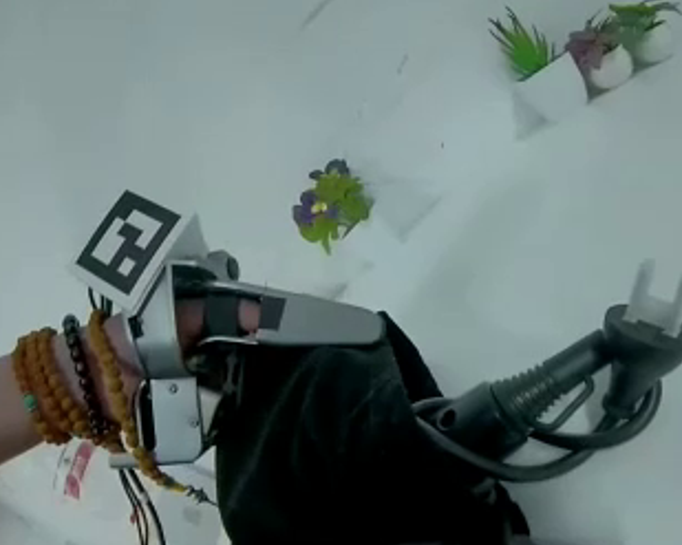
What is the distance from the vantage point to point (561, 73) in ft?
1.087

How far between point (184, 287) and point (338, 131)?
377 millimetres

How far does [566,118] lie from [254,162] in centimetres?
44.5

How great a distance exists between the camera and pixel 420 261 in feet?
1.304

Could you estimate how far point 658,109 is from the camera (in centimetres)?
21.2

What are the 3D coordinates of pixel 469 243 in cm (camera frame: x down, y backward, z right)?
(-3.3, -32.1, 12.3)

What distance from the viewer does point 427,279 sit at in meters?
0.345

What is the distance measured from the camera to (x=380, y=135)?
0.496 meters

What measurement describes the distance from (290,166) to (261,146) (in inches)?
2.08

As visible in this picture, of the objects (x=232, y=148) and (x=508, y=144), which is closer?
(x=508, y=144)

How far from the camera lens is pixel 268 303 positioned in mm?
202

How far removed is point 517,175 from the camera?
0.346 meters

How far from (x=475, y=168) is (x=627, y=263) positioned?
1.239ft

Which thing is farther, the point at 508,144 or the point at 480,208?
the point at 508,144

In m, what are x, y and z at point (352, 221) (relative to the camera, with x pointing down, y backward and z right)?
(-0.071, -0.492, 0.014)

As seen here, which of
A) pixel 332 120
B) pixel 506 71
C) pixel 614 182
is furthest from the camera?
pixel 332 120

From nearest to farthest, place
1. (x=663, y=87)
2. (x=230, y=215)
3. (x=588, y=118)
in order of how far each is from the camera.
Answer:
(x=663, y=87) → (x=588, y=118) → (x=230, y=215)

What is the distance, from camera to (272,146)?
1.778 ft

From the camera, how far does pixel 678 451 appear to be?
0.195 ft

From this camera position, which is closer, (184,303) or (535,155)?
(184,303)

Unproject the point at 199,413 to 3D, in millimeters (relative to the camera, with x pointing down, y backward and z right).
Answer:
(73, -187, -84)

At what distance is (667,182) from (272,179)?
52.1 centimetres

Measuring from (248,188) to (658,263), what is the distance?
0.567 m
